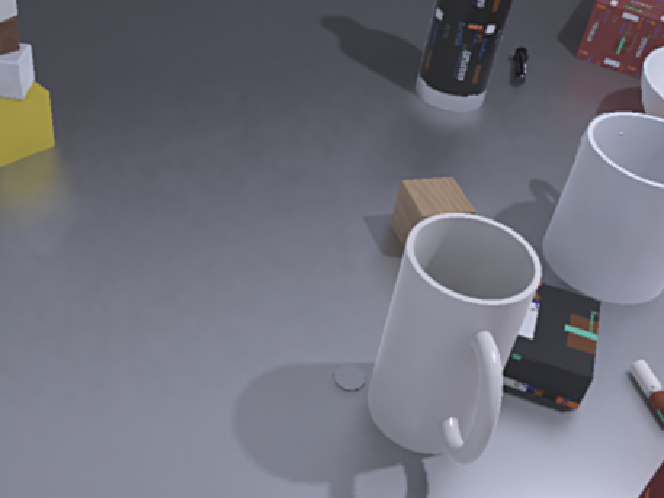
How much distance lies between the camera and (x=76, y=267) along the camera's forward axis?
49.5 cm

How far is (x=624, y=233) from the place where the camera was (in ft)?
1.65

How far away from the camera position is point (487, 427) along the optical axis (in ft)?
1.16

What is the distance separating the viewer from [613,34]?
2.610ft

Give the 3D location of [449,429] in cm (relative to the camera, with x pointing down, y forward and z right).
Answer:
(9.1, 40.1, 6.0)

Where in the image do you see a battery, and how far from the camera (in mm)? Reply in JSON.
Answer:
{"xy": [656, 394], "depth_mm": 468}

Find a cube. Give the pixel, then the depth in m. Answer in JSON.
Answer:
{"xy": [5, 122], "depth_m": 0.544}

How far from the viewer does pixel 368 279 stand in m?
0.52

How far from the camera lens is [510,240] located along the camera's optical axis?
15.55 inches

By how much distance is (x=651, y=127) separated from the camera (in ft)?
1.79

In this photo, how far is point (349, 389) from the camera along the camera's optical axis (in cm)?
44.9

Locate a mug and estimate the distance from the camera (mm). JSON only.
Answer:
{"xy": [451, 333], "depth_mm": 366}

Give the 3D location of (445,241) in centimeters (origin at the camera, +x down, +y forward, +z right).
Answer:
(-0.4, 40.8, 5.8)
